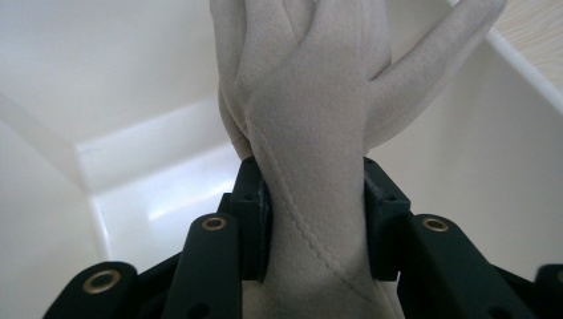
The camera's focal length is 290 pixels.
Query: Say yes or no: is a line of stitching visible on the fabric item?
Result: Yes, stitching is visible.
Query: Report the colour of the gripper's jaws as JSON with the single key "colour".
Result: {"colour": "black"}
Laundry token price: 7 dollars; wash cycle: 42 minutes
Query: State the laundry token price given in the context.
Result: The laundry token price is 7 dollars.
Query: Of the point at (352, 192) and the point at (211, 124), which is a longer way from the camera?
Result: point at (211, 124)
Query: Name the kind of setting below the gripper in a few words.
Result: Inside a smooth white bin
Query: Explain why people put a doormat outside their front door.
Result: A doormat lets people wipe dirt and water off their shoes before they come inside.
